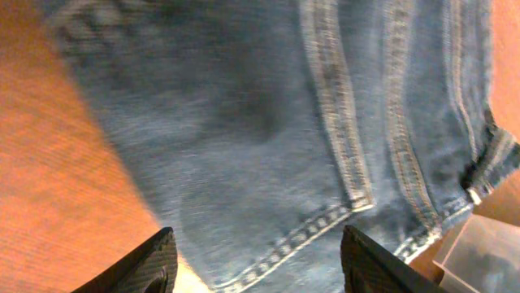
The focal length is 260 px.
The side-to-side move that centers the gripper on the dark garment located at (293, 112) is 0.022 m right.
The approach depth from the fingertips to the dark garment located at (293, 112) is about 0.094 m.
